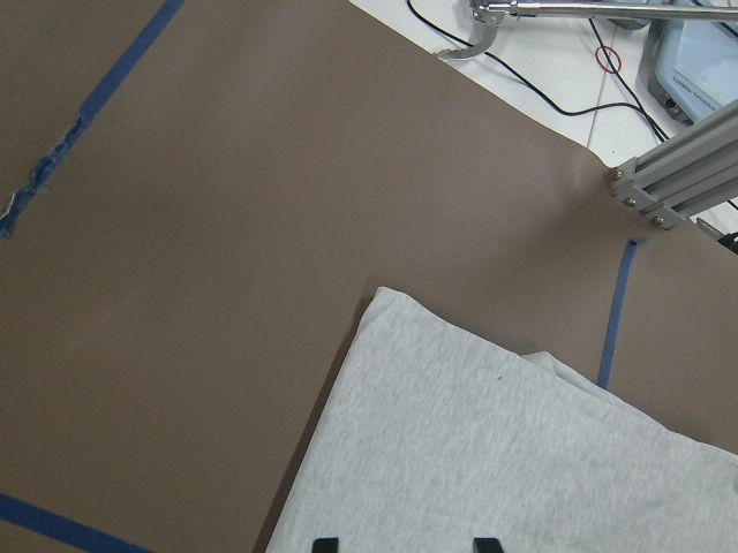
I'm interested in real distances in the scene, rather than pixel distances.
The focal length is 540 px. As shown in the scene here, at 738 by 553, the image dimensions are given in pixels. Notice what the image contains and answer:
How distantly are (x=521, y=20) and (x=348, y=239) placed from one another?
460 mm

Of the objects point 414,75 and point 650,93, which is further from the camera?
point 650,93

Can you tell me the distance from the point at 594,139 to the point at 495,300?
1.162 ft

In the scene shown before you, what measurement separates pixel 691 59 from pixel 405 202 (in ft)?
1.86

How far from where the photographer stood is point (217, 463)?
0.29 metres

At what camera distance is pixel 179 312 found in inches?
12.17

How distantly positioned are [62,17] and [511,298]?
1.158ft

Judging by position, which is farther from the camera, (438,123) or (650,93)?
(650,93)

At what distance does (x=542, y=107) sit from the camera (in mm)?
623

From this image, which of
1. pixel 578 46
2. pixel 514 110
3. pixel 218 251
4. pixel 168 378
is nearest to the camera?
pixel 168 378

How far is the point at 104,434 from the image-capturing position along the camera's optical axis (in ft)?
0.91

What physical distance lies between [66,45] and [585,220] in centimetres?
39.7

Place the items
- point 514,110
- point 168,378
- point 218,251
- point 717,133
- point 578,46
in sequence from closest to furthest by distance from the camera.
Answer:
point 168,378, point 218,251, point 717,133, point 514,110, point 578,46

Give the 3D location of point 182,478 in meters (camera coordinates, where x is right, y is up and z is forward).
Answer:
(-0.099, -0.106, 0.285)

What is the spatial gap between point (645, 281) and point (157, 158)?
39.0 cm

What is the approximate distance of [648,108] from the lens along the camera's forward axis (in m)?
0.69

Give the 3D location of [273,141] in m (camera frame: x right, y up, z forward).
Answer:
(-0.065, 0.094, 0.364)

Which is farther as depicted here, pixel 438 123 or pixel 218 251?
pixel 438 123

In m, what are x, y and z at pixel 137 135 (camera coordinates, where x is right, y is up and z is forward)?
(-0.143, 0.089, 0.330)

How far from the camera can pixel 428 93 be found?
1.397 ft

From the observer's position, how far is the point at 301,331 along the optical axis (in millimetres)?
333

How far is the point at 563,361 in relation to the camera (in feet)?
1.30

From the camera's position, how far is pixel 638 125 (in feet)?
2.22
